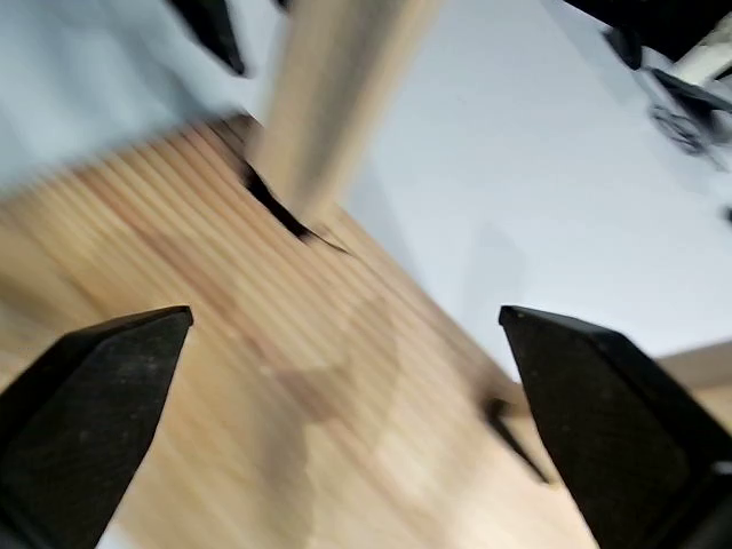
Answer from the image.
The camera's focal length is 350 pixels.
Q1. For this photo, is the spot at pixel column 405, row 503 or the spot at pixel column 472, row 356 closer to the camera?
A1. The closer one is the spot at pixel column 405, row 503.

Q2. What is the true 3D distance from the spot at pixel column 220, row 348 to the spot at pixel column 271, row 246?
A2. Somewhere around 2.1 in.

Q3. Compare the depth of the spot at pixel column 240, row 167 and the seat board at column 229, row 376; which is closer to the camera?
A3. The seat board at column 229, row 376, by the look of it.

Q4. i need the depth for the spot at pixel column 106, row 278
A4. It's about 5.4 in away.

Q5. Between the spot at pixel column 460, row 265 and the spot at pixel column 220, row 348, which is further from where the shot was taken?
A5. Looks like the spot at pixel column 460, row 265.

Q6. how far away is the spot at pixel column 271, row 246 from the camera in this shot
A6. About 6.6 in.

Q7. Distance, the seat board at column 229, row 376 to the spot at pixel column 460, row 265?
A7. Around 5.7 in.

